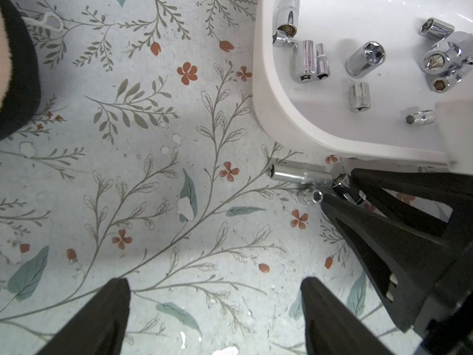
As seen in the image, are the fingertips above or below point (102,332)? The fingertips appear above point (102,332) in the image.
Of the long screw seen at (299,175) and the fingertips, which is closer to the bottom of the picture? The fingertips are nearer the bottom of the picture than the long screw seen at (299,175).
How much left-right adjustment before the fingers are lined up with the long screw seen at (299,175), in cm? That's 5.9cm to the right.
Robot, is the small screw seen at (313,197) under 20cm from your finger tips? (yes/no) yes
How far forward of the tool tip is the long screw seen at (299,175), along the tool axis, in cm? Around 9.1cm to go.
